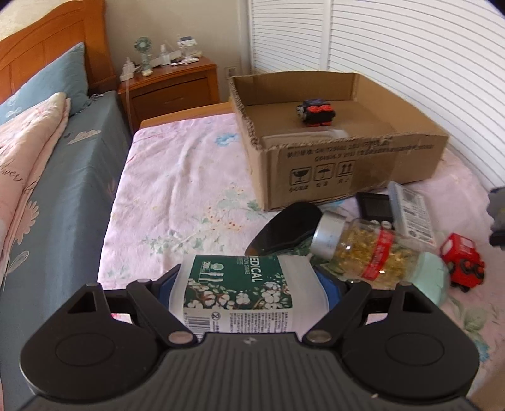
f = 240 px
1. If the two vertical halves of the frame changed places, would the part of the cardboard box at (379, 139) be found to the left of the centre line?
yes
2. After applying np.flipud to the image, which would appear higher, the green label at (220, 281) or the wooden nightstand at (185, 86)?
the green label
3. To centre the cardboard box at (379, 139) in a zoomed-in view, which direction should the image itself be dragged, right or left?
left
